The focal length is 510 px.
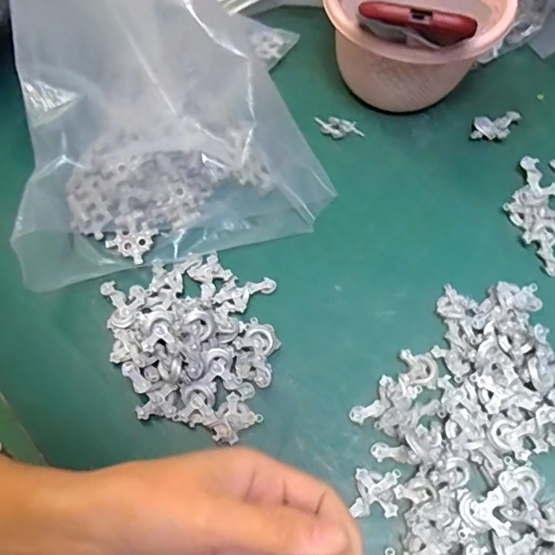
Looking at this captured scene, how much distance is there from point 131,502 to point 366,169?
0.351 metres

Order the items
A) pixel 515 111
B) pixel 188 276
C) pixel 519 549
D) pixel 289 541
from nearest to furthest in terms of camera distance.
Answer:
pixel 289 541 < pixel 519 549 < pixel 188 276 < pixel 515 111

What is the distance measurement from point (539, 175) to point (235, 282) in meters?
0.269

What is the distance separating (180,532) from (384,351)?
0.224 meters

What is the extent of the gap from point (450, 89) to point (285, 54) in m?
0.161

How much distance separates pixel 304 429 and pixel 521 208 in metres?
0.253

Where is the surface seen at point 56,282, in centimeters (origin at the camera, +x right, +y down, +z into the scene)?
(-16.6, 0.5, 36.7)

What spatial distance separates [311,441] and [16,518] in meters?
0.195

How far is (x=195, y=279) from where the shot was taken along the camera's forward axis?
39.3cm

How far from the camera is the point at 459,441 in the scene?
331 mm

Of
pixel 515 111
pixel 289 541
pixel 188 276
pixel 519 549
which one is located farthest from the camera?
pixel 515 111

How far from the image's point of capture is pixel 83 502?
19.5 cm

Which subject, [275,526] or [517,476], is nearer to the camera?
[275,526]

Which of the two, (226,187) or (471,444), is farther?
(226,187)

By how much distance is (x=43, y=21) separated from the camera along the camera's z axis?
0.390 meters

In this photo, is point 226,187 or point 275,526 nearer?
point 275,526

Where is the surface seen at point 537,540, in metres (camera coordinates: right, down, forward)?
(0.157, 0.162, 0.311)

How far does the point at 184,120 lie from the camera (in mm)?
414

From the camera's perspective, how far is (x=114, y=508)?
0.192m

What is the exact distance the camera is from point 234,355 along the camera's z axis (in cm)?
35.6

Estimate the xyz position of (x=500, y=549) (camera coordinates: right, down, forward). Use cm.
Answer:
(13.4, 16.6, 30.7)

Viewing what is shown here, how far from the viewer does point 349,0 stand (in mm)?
426

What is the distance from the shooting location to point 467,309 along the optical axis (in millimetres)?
389
